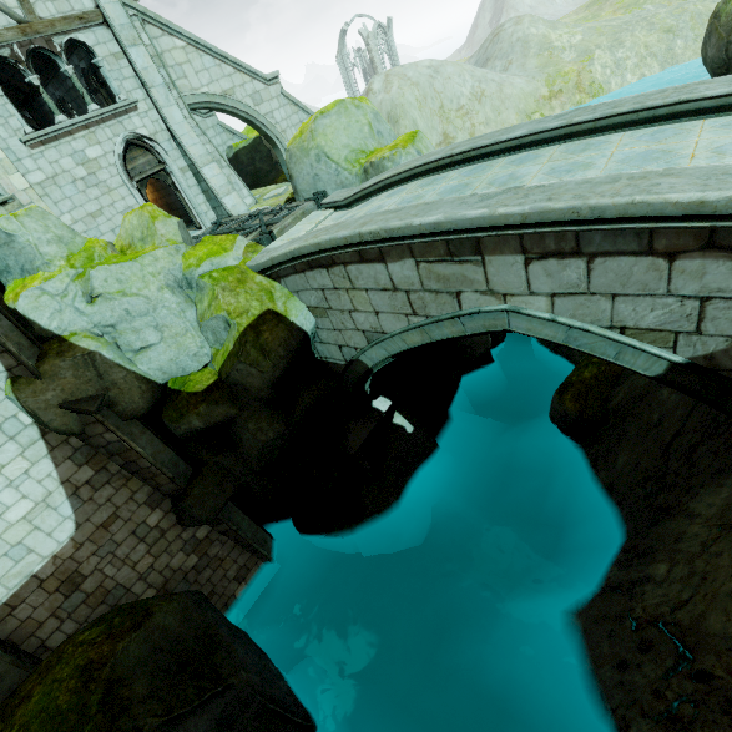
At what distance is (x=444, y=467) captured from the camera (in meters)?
13.0

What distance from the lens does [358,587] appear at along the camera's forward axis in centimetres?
1289

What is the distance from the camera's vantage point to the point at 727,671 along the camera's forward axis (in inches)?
217

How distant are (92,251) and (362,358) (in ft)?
19.9

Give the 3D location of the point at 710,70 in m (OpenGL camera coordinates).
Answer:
(6.91, 5.95, -7.99)

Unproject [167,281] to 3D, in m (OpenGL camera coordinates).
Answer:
(-4.08, 1.75, -8.13)

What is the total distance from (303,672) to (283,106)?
1926cm

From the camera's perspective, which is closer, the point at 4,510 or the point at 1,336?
the point at 1,336

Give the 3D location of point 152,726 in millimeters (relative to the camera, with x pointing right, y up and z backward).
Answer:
(-3396, -5724, -6416)

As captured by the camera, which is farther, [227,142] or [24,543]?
[227,142]

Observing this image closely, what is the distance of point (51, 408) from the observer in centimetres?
778

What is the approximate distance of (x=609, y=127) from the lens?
19.9 feet

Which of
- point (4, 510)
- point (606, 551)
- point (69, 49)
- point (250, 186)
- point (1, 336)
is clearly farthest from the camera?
point (250, 186)

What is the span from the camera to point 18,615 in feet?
26.2

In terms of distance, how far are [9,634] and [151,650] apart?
3116mm

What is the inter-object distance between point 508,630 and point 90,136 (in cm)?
1738

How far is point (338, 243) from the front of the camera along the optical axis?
20.9 feet

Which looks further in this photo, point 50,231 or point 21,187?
point 21,187

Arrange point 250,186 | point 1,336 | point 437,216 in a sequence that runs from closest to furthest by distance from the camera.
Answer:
point 437,216, point 1,336, point 250,186

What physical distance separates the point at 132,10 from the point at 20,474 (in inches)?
519

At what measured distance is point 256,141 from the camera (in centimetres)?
1842

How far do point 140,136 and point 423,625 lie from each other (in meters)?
17.0

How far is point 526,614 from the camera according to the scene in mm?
9615
